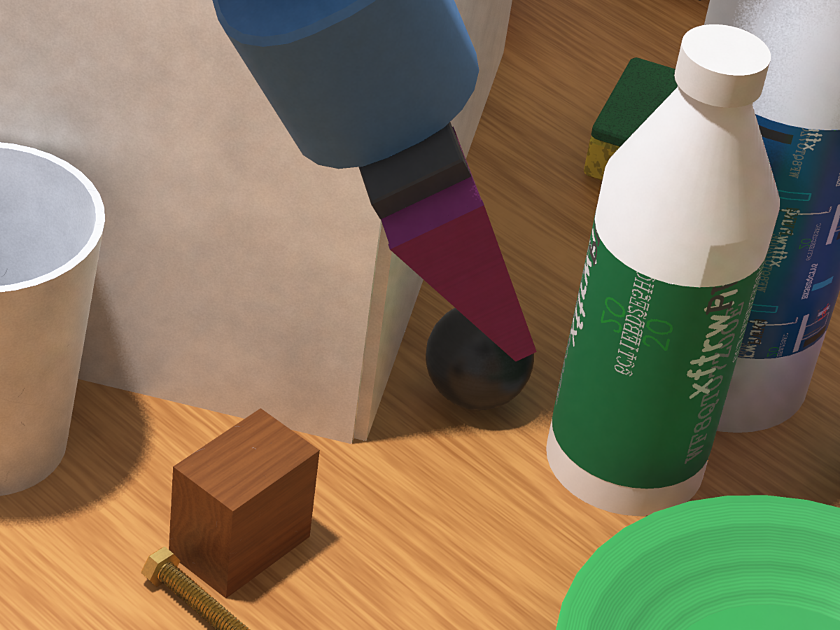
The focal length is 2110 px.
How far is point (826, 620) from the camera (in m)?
0.770
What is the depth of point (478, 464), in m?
0.817
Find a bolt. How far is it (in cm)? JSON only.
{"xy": [188, 590], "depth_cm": 73.9}
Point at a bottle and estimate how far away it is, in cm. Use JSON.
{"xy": [668, 285], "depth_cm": 73.1}
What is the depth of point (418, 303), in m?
0.886
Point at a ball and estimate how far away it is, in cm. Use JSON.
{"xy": [472, 365], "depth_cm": 81.1}
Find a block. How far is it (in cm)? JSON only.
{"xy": [242, 502], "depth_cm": 72.6}
